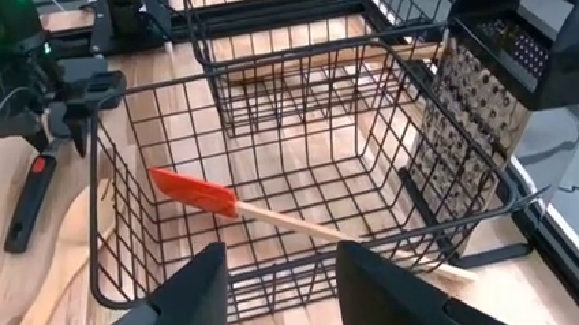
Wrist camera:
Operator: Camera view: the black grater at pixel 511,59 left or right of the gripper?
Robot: right
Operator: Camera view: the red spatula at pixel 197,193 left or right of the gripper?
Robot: left
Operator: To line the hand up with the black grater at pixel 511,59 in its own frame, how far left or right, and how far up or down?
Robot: right: 164 millimetres, then up: 29 millimetres
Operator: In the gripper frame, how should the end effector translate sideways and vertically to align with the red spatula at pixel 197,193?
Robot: left: 59 millimetres, then down: 105 millimetres
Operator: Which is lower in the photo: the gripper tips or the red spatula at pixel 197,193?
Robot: the gripper tips
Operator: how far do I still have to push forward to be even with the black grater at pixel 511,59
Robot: 204 millimetres
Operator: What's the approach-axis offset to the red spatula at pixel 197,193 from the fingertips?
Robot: 296 millimetres
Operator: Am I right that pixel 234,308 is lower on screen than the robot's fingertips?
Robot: yes
